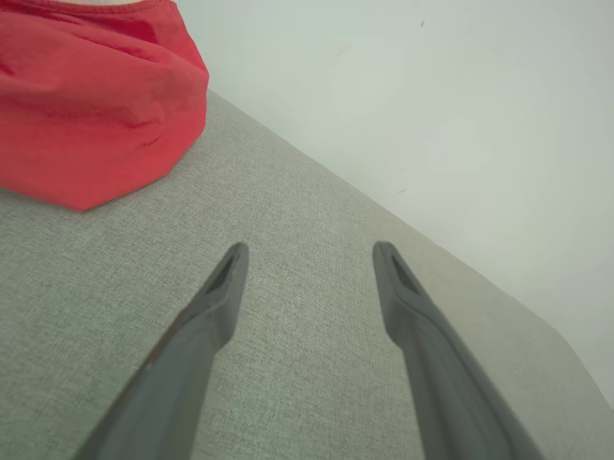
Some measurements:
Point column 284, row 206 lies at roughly 31.5 centimetres from the camera.
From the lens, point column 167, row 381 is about 6.4 centimetres away.
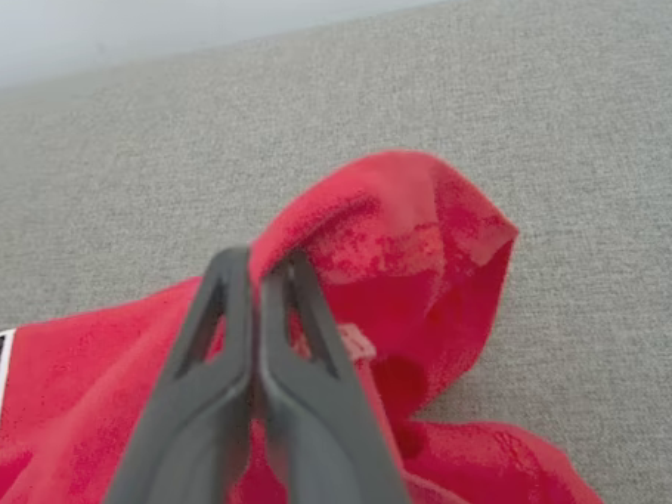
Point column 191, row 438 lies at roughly 7.4 centimetres from the camera.
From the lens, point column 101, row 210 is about 30.6 centimetres away.
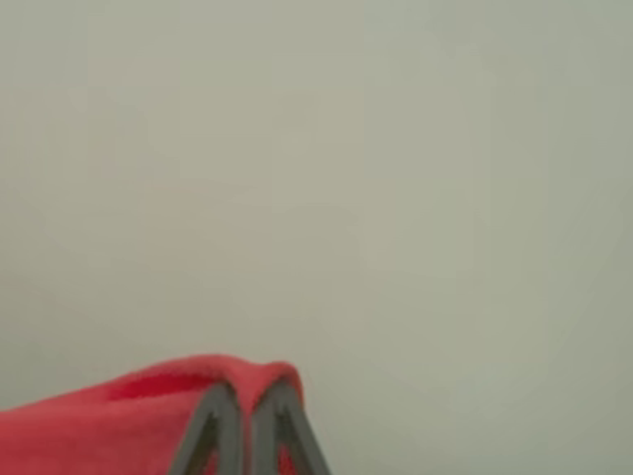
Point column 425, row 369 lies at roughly 42.1 centimetres from the camera.
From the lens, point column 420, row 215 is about 39.2 centimetres away.
